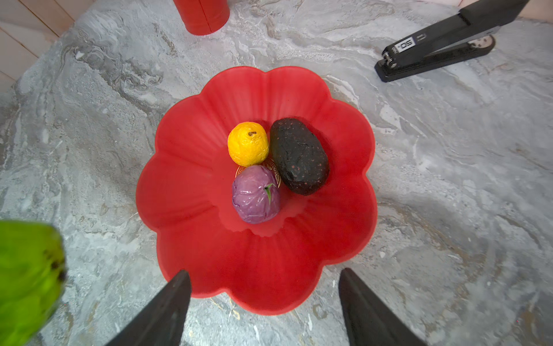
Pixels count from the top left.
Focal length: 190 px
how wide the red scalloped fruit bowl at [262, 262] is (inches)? 9.5in.
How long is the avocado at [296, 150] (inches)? 3.4in.
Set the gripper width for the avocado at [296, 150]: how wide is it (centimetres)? 5.0cm.
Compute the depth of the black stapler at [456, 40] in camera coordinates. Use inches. 9.3in.
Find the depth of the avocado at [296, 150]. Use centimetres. 19.6cm.
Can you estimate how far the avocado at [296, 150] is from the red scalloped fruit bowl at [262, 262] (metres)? 0.112m.
